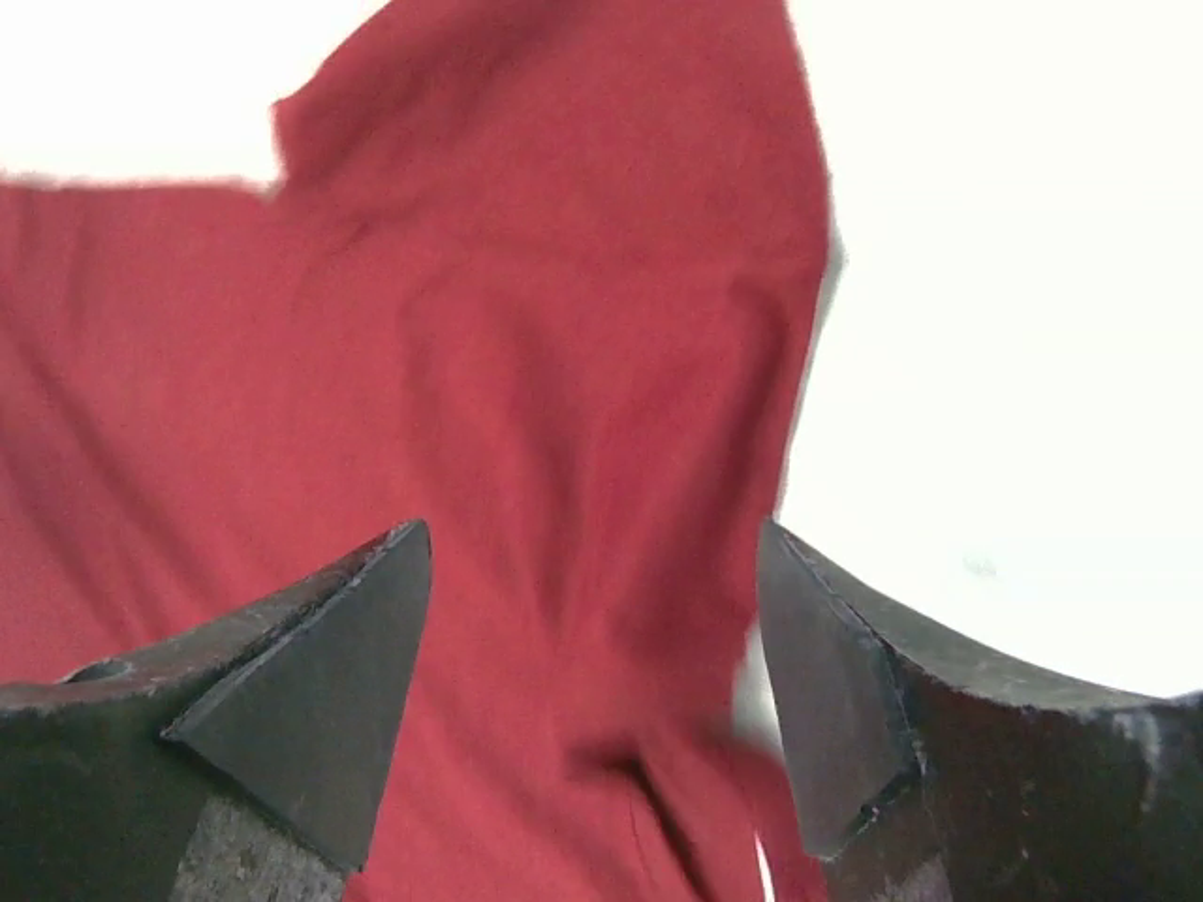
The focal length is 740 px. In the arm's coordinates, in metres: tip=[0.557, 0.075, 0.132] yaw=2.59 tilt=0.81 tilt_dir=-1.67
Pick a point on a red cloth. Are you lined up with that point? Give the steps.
Red cloth: at (512, 314)
Where the gripper would land if it went straight down: (737, 455)
Gap right in the picture ≈ -0.091 m
Gap up in the picture ≈ 0.046 m
Picture right, in the arm's axes = (cos(yaw), sin(yaw)) = (cos(2.59), sin(2.59)) = (-0.852, 0.524)
Picture up, in the arm's axes = (-sin(yaw), cos(yaw)) = (-0.524, -0.852)
Move = gap right × picture right + gap up × picture up = -0.091 × (-0.852, 0.524) + 0.046 × (-0.524, -0.852) = (0.053, -0.087) m
Goal = tip + move = (0.557, 0.075) + (0.053, -0.087) = (0.610, -0.012) m
Distance to move = √(0.053² + (-0.087)²) = 0.102 m
Lined up (within 0.02 m)? 0.102 ≥ 0.02, so no
